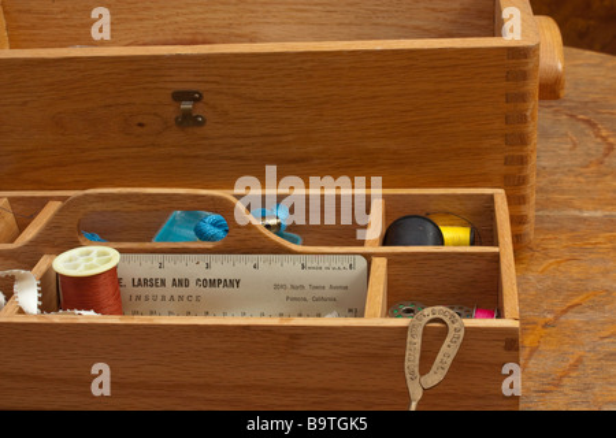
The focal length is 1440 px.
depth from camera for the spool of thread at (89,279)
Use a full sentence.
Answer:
Measured from the camera, the spool of thread at (89,279) is 74.8 centimeters away.
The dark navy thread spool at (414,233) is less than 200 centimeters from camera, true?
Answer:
Yep
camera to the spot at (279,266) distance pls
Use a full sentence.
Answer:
The distance from the camera to the spot at (279,266) is 77.6 centimeters.
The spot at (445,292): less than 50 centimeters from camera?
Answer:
Nope
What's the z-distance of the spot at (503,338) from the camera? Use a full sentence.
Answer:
The spot at (503,338) sits 70.0 centimeters from the camera.
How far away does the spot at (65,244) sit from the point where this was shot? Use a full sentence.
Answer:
From the viewpoint of this photo, the spot at (65,244) is 80.1 centimeters away.
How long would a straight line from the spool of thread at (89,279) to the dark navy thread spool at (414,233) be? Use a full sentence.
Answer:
In the real scene, the spool of thread at (89,279) and the dark navy thread spool at (414,233) are separated by 18.3 centimeters, point to point.
